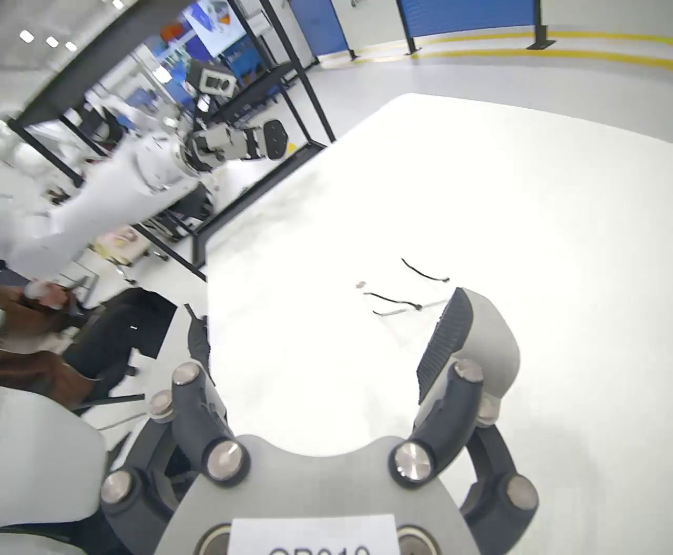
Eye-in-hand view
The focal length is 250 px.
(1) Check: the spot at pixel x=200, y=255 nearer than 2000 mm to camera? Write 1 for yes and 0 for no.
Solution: 1
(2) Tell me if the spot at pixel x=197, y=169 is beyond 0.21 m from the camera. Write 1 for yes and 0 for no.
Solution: 1
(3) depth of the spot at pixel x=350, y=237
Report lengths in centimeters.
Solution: Approximately 37.3 cm
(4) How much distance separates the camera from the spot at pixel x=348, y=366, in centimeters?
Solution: Approximately 25.8 cm
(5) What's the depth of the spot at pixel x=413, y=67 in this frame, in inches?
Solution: Approximately 109.0 in
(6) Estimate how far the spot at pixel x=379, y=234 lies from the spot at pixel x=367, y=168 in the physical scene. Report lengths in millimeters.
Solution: Approximately 193 mm
